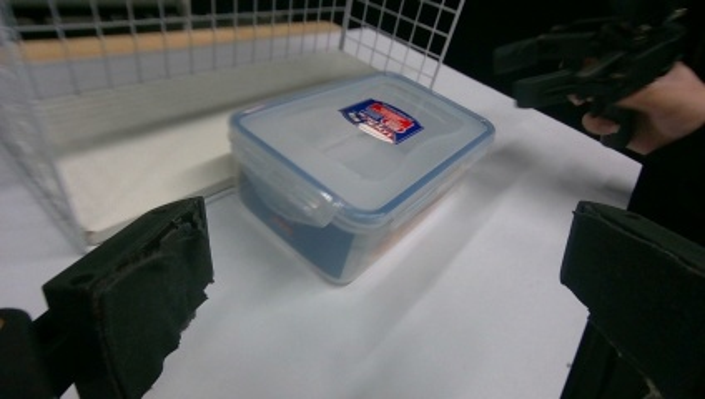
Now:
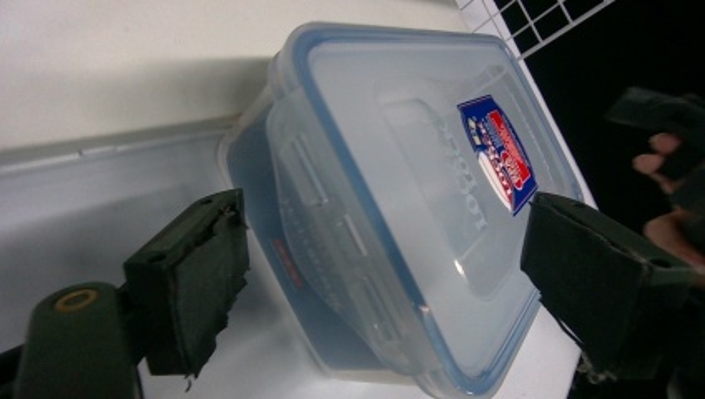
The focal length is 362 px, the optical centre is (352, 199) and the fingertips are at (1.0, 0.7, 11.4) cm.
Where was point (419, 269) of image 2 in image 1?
[319, 174]
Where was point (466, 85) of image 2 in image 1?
[346, 101]
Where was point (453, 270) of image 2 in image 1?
[348, 173]
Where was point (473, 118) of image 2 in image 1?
[353, 112]
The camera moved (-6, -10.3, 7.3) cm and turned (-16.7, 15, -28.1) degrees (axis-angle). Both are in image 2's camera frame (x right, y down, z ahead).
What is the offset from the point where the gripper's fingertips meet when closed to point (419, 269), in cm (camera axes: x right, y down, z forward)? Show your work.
In image 1: (319, 174)
Lens distortion: small
Corrected for the turn = (319, 174) rotated by (16.7, -15, 28.1) degrees = (262, 22)
Shift in y = 22 - 269 = -247 px
Pixels from centre = 22 - 199 = -177 px
Depth = (focal length · move down - pixels from centre · move ahead) / shift = (362 · (-10.3) - (-177) · 7.3) / (-247) = (-3728.6 - (-1292.1)) / (-247) = -2436.5 / (-247) = 9.9 cm
Right of the camera = (x - centre x) · depth / focal length = (419 - 352) · 9.9 / 362 = 1.8 cm
Down from the camera = (y - centre y) · depth / focal length = (269 - 199) · 9.9 / 362 = 1.9 cm
Offset = (right, down, depth) - fingertips = (1.8, 1.9, 9.9) - (1.0, 0.7, 11.4) = (0.8, 1.2, -1.5) cm
Would closing now pinch that exact spot? yes
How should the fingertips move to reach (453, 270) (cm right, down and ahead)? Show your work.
In image 1: (348, 173)
Lens distortion: small
Corrected for the turn = (348, 173) rotated by (16.7, -15, 28.1) degrees = (292, 39)
Shift in y = 39 - 270 = -231 px
Pixels from centre = 39 - 199 = -160 px
Depth = (focal length · move down - pixels from centre · move ahead) / shift = (362 · (-10.3) - (-160) · 7.3) / (-231) = (-3728.6 - (-1168)) / (-231) = -2560.6 / (-231) = 11.1 cm
Right of the camera = (x - centre x) · depth / focal length = (453 - 352) · 11.1 / 362 = 3.1 cm
Down from the camera = (y - centre y) · depth / focal length = (270 - 199) · 11.1 / 362 = 2.2 cm
Offset = (right, down, depth) - fingertips = (3.1, 2.2, 11.1) - (1.0, 0.7, 11.4) = (2.1, 1.5, -0.3) cm
Would closing now pinch that exact spot? maybe
